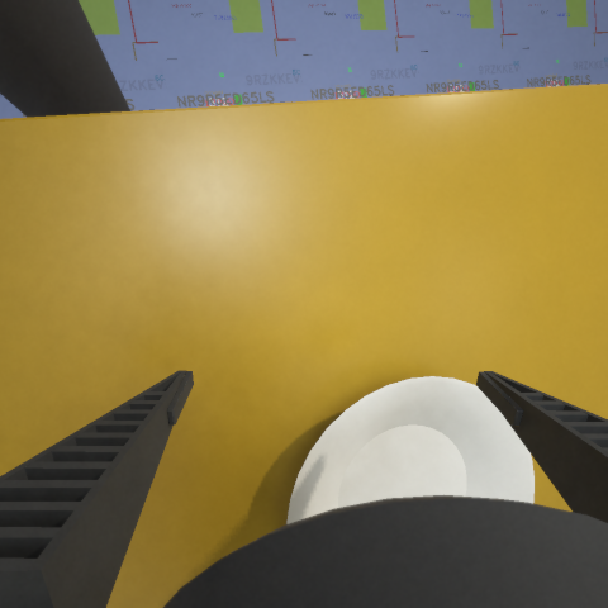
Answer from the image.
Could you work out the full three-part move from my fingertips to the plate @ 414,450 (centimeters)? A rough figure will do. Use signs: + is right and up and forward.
[+5, -7, +4]
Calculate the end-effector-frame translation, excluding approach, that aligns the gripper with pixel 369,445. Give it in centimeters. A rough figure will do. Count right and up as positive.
[+3, -7]
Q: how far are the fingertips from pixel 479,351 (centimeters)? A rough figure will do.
12
